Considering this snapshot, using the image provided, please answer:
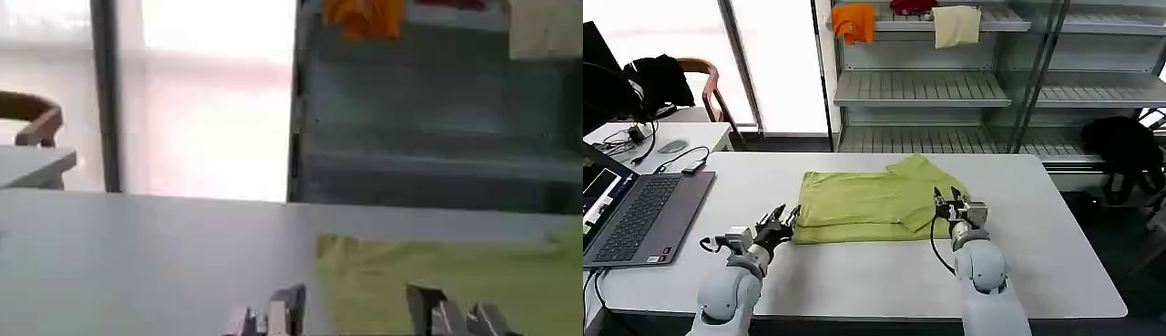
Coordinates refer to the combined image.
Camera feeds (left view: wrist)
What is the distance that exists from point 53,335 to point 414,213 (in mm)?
392

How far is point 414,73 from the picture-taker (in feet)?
4.524

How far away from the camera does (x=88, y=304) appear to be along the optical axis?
0.317m

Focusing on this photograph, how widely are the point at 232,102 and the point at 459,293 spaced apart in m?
1.376

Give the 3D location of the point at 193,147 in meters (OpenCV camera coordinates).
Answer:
(-0.364, -0.077, 1.686)

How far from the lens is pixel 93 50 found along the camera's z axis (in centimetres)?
161.1

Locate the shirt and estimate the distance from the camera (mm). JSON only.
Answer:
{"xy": [540, 299], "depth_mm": 337}

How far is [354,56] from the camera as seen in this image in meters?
1.369

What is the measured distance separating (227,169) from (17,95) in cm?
72.2

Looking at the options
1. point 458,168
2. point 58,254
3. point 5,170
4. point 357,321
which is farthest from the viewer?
point 458,168

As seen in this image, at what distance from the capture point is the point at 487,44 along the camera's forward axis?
1.350m

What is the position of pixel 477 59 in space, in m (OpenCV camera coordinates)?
(0.605, -0.352, 1.363)

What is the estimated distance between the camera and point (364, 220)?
49.6 centimetres

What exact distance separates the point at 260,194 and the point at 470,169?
2.833 feet

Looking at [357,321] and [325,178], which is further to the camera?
[325,178]

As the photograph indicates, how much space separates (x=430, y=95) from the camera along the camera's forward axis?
1.395m

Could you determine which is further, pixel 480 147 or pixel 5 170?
pixel 480 147

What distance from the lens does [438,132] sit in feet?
4.544
